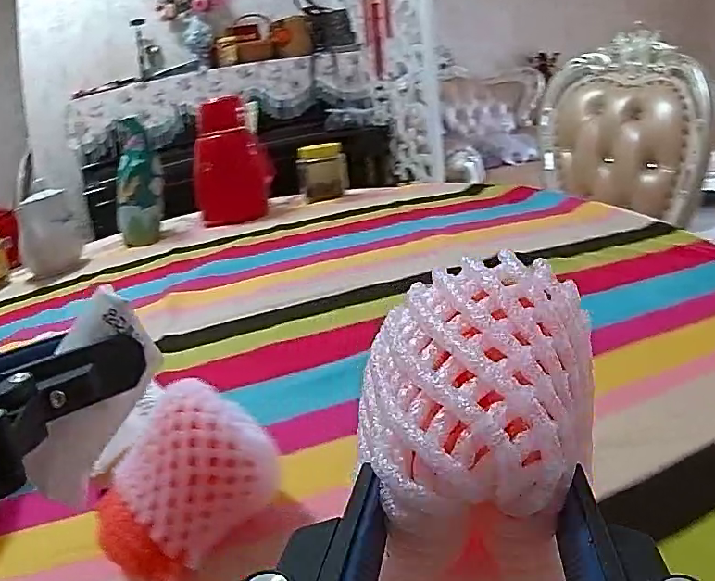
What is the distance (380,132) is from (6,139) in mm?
2165

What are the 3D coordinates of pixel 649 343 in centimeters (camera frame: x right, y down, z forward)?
(22.5, 3.9, 40.1)

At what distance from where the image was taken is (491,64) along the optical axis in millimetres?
3615

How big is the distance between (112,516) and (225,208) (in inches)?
33.66

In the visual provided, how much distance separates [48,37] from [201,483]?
3116 mm

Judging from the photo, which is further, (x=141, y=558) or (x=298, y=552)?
(x=141, y=558)

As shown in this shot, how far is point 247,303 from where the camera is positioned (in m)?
0.619

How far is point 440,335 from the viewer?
4.52 inches

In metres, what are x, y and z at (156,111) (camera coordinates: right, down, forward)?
(-1.033, -0.894, 2.656)

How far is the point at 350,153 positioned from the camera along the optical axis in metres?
2.861

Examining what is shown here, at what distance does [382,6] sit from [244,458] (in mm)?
2926

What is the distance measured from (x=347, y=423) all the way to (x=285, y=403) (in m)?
0.059

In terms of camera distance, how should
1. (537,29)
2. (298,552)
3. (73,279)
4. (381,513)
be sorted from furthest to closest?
1. (537,29)
2. (73,279)
3. (381,513)
4. (298,552)

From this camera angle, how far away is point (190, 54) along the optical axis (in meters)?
2.818

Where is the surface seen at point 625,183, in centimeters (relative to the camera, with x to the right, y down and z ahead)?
(63.0, -27.1, 125.0)

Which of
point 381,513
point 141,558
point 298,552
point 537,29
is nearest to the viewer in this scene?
point 298,552

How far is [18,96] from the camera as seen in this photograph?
8.961ft

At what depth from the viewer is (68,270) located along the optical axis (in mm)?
955

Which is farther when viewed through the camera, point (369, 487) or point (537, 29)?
point (537, 29)

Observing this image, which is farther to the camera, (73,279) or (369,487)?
(73,279)

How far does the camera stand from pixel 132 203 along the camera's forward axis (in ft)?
3.344

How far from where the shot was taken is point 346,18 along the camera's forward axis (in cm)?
297.7

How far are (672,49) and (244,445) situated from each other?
132.3 cm
